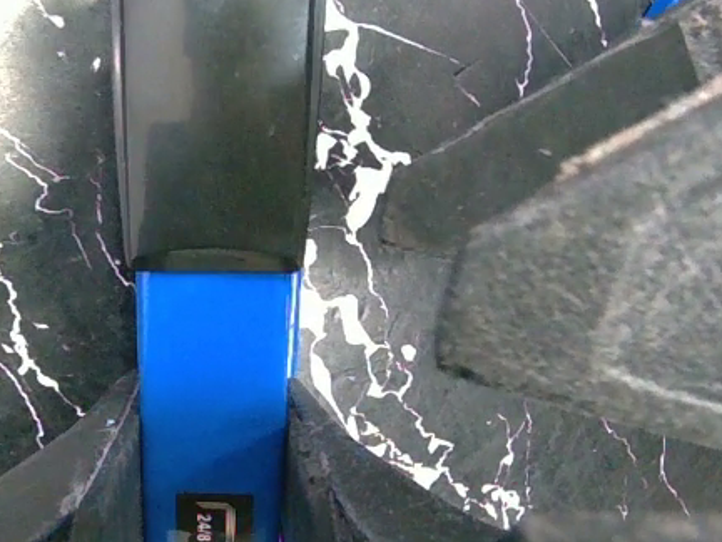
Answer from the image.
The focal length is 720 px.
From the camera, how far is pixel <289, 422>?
around 11.4 centimeters

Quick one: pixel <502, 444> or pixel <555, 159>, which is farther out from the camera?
pixel <502, 444>

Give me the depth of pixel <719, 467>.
around 27.7 centimeters

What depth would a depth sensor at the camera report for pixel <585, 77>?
around 12.7 centimeters

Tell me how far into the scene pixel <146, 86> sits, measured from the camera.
around 8.8 centimeters

